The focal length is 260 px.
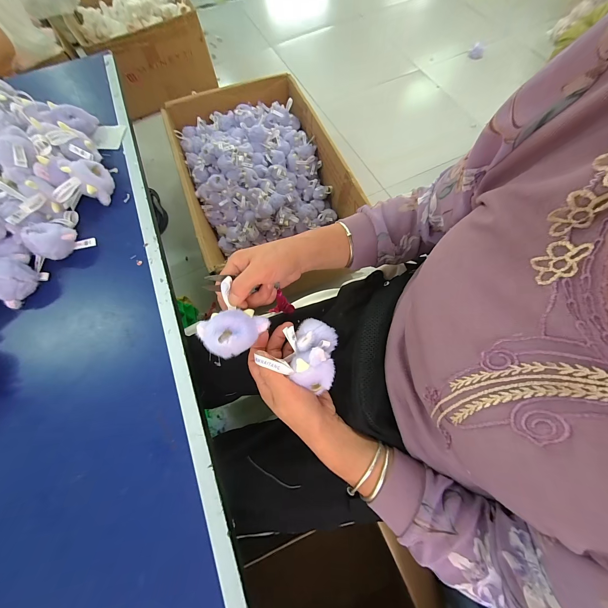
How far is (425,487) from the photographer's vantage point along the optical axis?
0.902 feet

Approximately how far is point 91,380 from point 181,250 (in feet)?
2.583

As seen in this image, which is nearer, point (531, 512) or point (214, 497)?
point (531, 512)

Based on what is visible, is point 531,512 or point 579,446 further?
point 531,512

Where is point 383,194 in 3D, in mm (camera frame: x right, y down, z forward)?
(332, -455, 1077)

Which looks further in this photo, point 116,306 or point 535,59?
point 535,59

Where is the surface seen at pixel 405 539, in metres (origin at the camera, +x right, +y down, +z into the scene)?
(0.105, 0.243, 0.267)

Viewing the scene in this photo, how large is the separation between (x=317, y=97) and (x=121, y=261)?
4.863 feet

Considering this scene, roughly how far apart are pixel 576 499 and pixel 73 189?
62.5 cm

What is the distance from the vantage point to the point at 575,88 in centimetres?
16.5

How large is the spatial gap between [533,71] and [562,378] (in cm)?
202.6

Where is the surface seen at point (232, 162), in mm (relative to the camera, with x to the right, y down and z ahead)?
(-233, -462, 842)

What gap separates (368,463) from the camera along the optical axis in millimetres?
282

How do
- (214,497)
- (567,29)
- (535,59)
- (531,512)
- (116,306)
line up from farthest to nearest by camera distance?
1. (535,59)
2. (567,29)
3. (116,306)
4. (214,497)
5. (531,512)

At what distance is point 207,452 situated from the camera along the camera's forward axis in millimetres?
290

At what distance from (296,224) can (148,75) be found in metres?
0.978

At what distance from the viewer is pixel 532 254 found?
7.09 inches

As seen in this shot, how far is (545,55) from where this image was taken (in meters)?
1.345

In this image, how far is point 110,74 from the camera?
53.2 cm

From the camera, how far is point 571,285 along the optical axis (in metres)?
0.160

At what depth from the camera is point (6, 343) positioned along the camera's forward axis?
0.343 m

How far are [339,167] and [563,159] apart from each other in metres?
0.754

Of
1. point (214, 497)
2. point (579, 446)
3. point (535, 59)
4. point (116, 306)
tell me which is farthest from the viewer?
point (535, 59)
